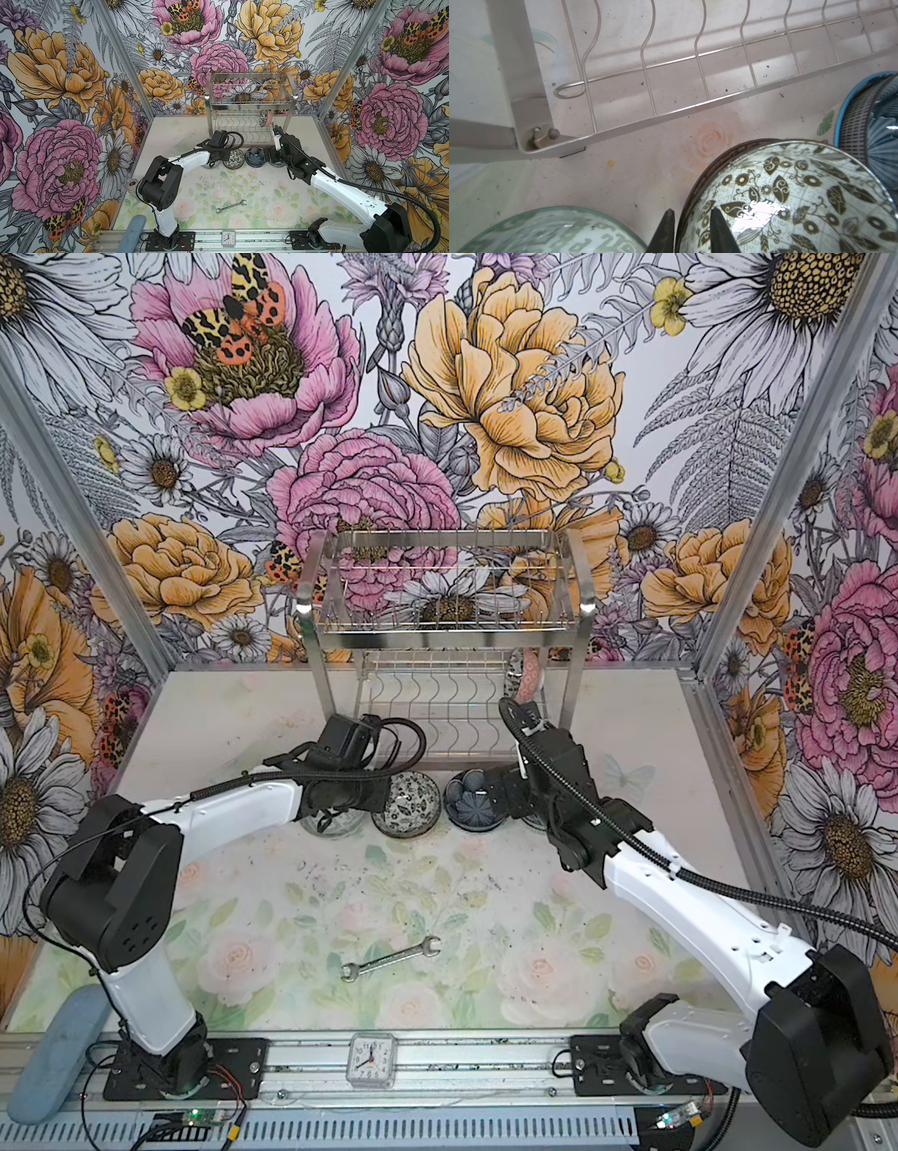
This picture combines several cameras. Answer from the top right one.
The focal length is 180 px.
Pointing the fingers straight at the pale green bowl at (541, 243) calls for a shift of 3.9 in to the left and 1.4 in down.
Measured from the camera, the pale green bowl at (541, 243) is 4.7 in away.
